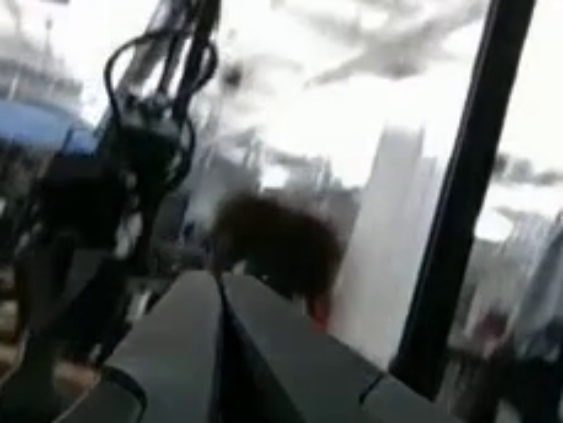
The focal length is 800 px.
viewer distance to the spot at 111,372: 7.4 cm.
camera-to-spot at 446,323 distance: 85.0 cm.
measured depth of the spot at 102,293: 54.9 cm.
